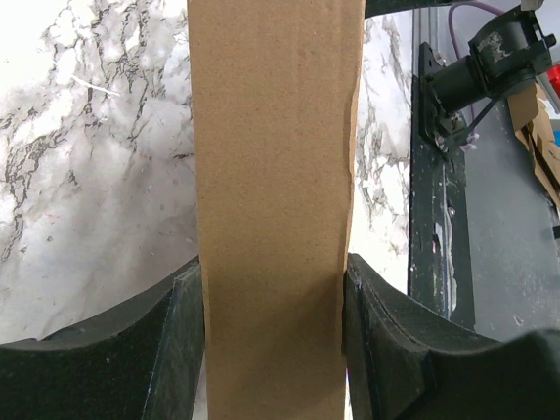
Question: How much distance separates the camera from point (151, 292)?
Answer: About 10.4 centimeters from the camera.

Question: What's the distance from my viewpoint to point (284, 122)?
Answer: Depth: 11.2 centimeters.

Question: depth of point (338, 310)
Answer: 12.8 centimeters or so.

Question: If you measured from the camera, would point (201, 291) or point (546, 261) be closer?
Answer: Closer: point (201, 291)

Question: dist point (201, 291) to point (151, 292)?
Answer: ~2.7 centimeters

